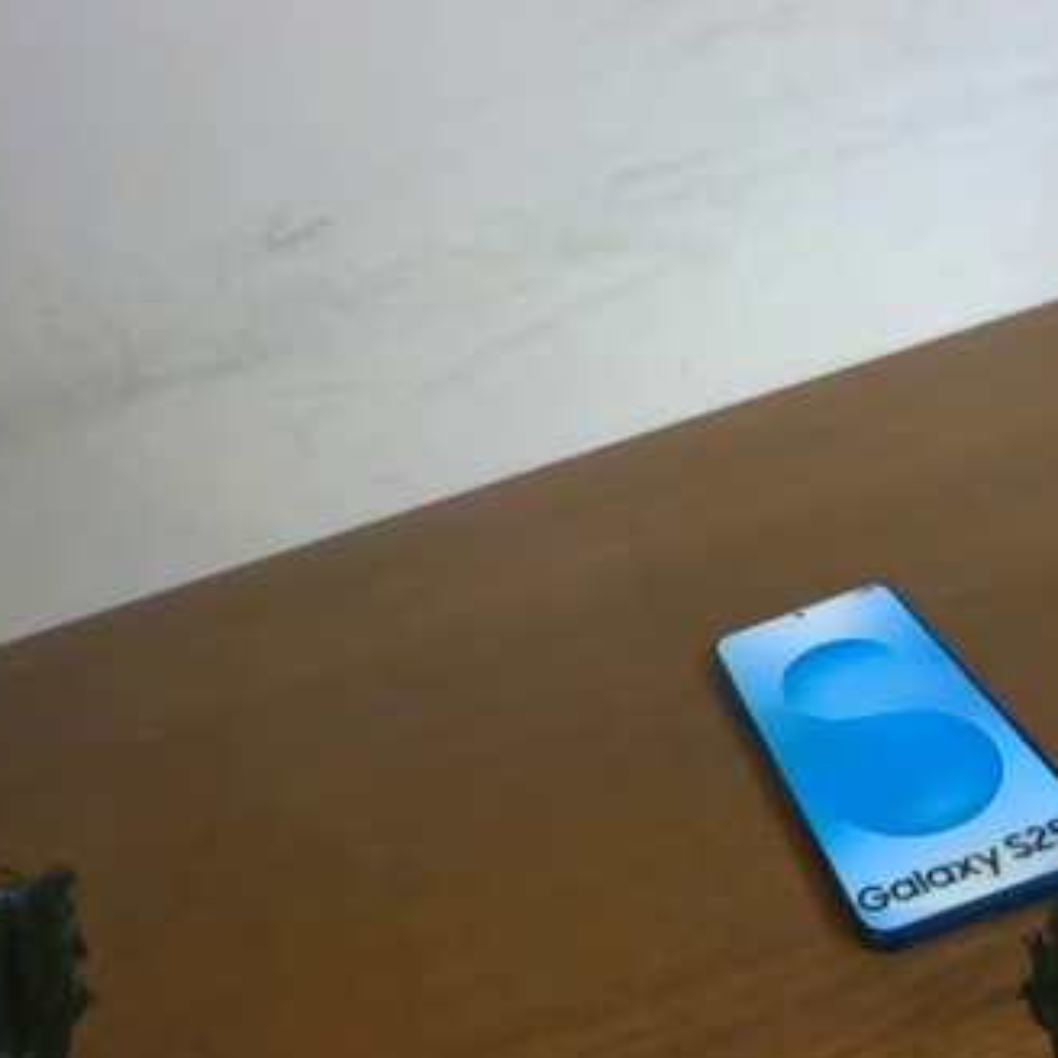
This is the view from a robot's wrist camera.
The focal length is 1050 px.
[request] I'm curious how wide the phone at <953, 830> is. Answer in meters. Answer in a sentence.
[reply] The real width of the phone at <953, 830> is roughly 0.07m.
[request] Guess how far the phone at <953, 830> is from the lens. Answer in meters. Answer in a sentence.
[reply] The phone at <953, 830> lies at roughly 0.31m from the camera.
